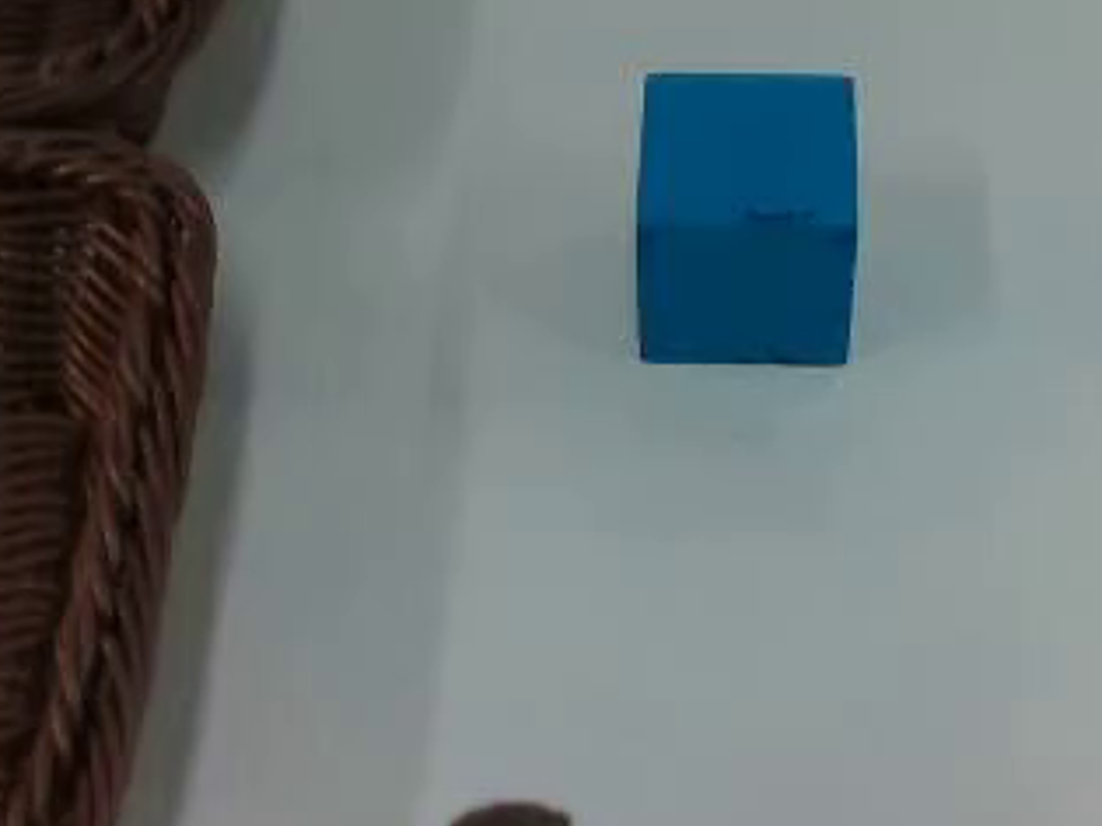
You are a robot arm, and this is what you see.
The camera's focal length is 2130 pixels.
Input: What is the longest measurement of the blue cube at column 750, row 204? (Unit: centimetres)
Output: ~6.6 cm
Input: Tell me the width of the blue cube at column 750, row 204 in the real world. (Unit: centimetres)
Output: ~4.7 cm
